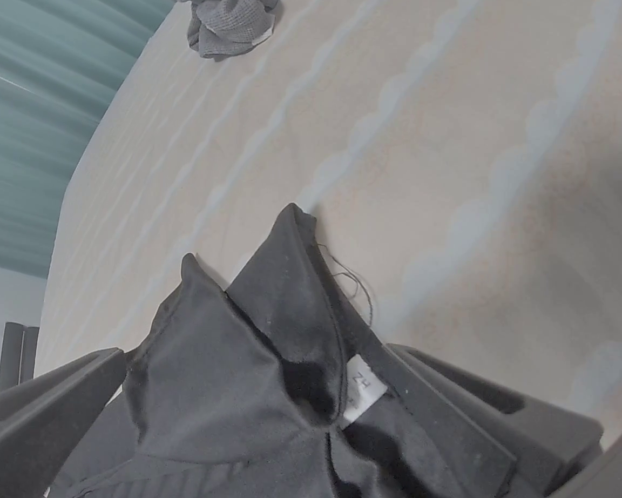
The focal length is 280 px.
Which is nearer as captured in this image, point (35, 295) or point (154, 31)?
point (154, 31)

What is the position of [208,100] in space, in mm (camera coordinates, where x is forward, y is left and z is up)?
(275, 112, 169)

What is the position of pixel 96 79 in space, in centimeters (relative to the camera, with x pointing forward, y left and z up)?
(100.5, 108.8, 88.0)

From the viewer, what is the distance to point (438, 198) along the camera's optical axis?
0.125m

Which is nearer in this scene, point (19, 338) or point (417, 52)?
point (417, 52)

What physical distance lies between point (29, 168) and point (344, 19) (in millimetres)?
2032

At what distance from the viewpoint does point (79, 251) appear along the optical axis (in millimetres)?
505

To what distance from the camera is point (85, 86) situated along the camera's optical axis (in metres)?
0.999

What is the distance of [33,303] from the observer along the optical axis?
1.653 m

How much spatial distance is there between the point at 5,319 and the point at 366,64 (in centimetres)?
276.2

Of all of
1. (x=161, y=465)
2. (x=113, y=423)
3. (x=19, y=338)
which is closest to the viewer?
(x=161, y=465)

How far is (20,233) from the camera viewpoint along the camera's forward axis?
140.9 cm

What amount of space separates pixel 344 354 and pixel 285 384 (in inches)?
1.22

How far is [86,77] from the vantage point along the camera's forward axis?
3.182 ft

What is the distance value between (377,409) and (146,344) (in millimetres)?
199

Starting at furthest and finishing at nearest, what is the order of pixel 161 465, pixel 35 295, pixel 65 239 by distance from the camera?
pixel 35 295, pixel 65 239, pixel 161 465

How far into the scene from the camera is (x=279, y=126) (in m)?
0.194

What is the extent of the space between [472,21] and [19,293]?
297.2cm

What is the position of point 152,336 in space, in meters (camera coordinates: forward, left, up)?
(0.212, 0.132, -0.079)

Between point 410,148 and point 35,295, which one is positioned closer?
point 410,148

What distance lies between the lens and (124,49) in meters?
0.980

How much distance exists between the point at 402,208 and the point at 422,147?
0.032 m

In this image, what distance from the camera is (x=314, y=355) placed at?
12.8cm
